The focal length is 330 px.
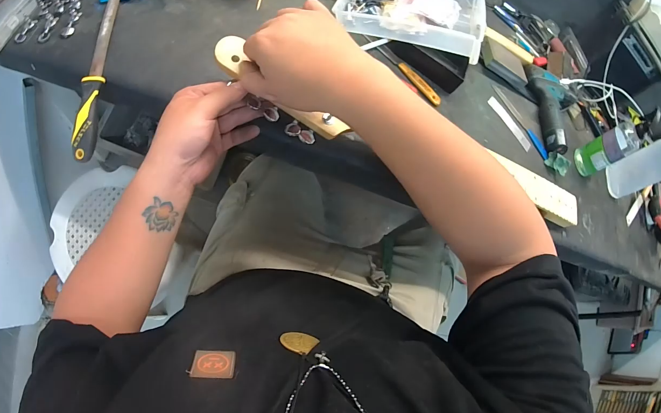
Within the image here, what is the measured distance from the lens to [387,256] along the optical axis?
0.626m

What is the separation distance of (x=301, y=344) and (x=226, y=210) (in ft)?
1.122

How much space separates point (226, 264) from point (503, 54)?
63.7cm

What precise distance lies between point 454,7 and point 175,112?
440 mm

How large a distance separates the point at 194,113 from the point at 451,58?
0.390m

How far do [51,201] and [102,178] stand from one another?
0.243 metres

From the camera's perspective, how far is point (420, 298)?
1.924 ft

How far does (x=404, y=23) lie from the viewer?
16.83 inches

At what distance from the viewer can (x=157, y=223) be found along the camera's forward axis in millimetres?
304

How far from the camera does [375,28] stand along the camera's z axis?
0.453 m

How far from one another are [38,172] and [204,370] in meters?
0.699

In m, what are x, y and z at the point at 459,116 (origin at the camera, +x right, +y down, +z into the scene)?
(0.214, -0.139, 0.494)

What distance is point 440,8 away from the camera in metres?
0.429

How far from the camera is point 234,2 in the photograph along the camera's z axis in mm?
415

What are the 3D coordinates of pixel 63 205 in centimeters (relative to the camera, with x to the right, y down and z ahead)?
(-57.4, 1.6, 54.5)

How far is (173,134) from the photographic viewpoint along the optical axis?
0.290 meters

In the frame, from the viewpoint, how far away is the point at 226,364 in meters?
0.242

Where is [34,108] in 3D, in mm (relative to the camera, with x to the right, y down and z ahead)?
(-618, -190, 462)
